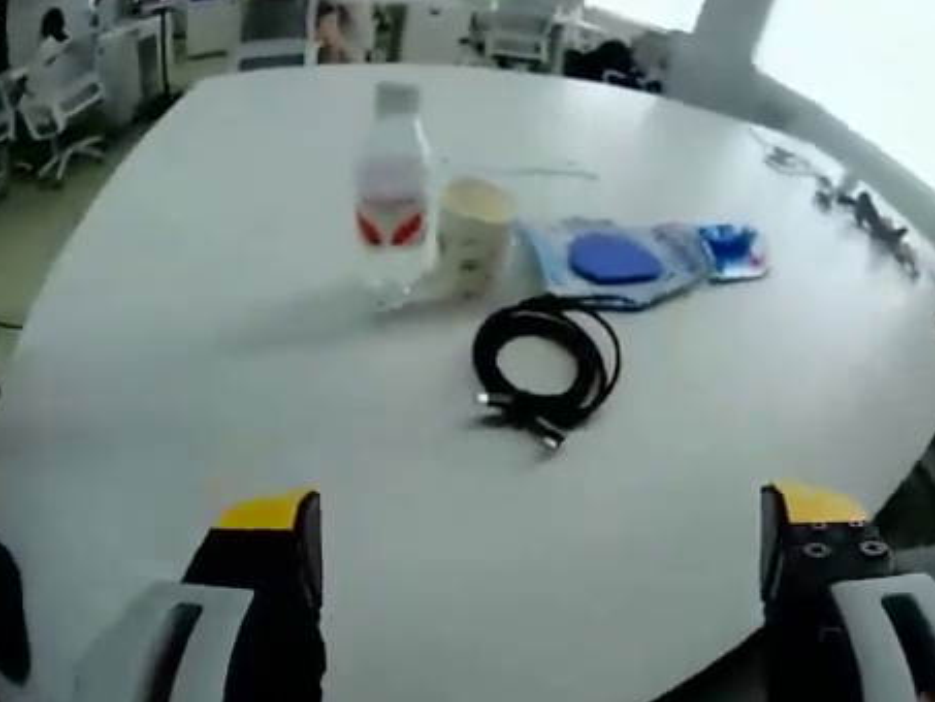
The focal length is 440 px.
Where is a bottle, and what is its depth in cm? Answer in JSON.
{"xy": [395, 151], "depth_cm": 25.9}
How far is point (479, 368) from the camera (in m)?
0.31
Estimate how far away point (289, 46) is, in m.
1.71
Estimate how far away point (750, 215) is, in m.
0.67
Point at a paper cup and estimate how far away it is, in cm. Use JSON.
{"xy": [469, 242], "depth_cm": 33.2}
